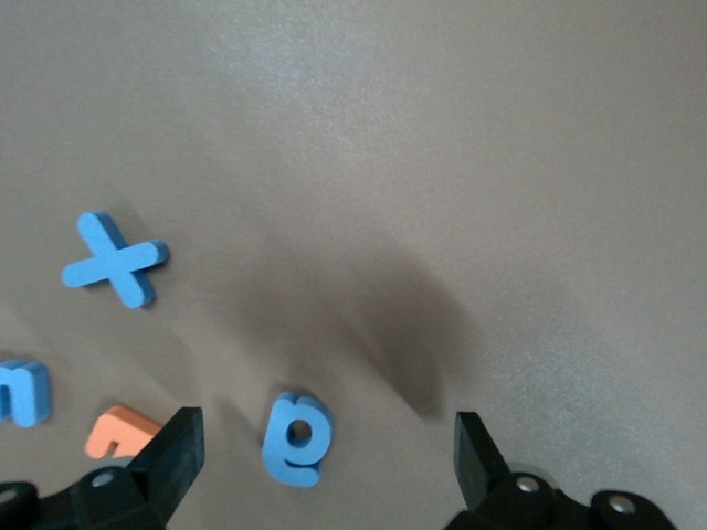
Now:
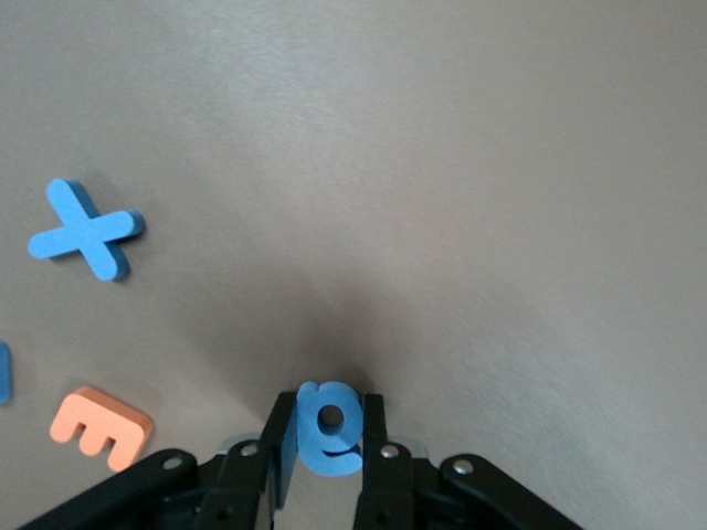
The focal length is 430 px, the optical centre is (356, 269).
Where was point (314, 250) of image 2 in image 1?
[331, 275]
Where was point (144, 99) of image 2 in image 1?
[165, 133]
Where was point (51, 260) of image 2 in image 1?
[83, 288]
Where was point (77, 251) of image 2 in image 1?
[106, 280]
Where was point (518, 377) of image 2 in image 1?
[537, 400]
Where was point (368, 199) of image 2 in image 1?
[384, 225]
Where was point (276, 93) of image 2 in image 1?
[292, 123]
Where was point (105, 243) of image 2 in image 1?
[132, 272]
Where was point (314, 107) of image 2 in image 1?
[329, 136]
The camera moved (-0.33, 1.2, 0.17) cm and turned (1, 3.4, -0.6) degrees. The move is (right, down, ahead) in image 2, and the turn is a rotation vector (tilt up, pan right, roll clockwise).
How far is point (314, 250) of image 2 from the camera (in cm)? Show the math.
In image 1: (331, 275)
Lens distortion: small
Without the rotation = (331, 275) rotated by (-1, -3.4, 0.6) degrees = (305, 282)
Disparity in y = 282 − 250 = 32 px
Pixels from centre = 282 − 269 = 13 px
Depth = (focal length × move down − pixels from centre × move ahead) / disparity = (430 × 1.2 − 13 × 0.17) / 32 = (516 − 2.21) / 32 = 513.79 / 32 = 16.1 cm
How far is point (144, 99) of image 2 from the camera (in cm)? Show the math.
In image 1: (165, 133)
Lens distortion: small
Without the rotation = (165, 133) rotated by (-1, -3.4, 0.6) degrees = (136, 135)
Disparity in y = 135 − 99 = 36 px
Pixels from centre = 135 − 269 = -134 px
Depth = (focal length × move down − pixels from centre × move ahead) / disparity = (430 × 1.2 − (-134) × 0.17) / 36 = (516 − (-22.78)) / 36 = 538.78 / 36 = 15.0 cm
